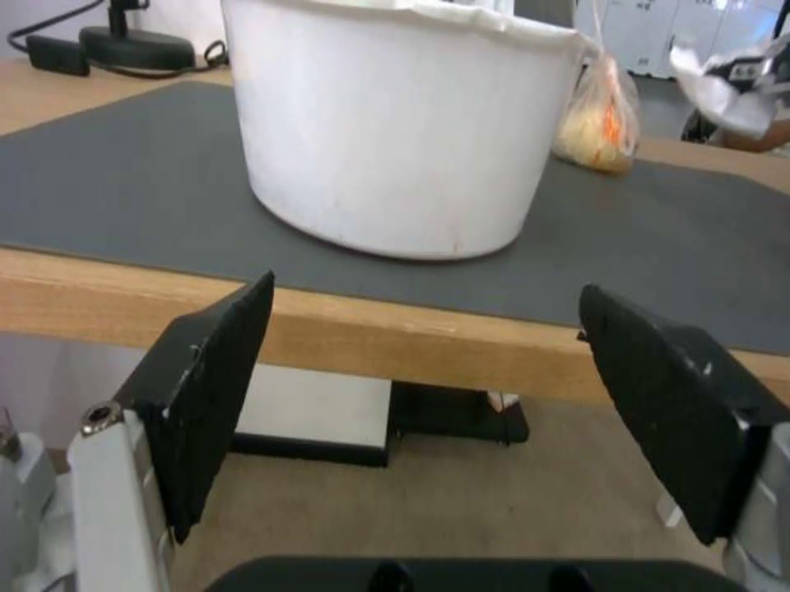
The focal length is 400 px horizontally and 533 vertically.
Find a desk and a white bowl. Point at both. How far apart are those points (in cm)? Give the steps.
Desk: at (369, 338), depth ≈ 17.7 cm
White bowl: at (396, 122), depth ≈ 17.3 cm
Offset in the image plane ≈ 7.1 cm
Depth offset = 17.7 - 17.3 = 0.4 cm
Distance = sqrt(offset in the image plane^2 + depth offset^2) = sqrt(7.1^2 + 0.4^2) = 7.1 cm
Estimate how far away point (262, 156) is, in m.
0.21
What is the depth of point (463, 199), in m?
0.20
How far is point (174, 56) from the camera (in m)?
0.55
